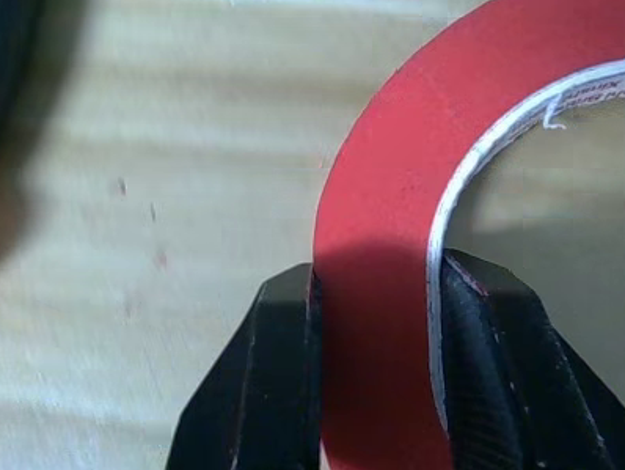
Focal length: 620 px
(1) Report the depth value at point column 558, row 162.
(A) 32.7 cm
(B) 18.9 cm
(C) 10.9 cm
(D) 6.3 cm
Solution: C
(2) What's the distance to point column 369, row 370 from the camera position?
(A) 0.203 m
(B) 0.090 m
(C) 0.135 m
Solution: B
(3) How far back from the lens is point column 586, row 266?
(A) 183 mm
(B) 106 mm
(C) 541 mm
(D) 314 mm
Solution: B
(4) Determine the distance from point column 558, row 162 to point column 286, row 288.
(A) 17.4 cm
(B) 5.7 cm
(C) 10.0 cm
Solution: B
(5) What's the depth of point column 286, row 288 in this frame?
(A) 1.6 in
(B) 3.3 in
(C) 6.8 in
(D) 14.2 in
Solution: B
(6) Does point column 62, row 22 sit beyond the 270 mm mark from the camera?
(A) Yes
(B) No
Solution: B
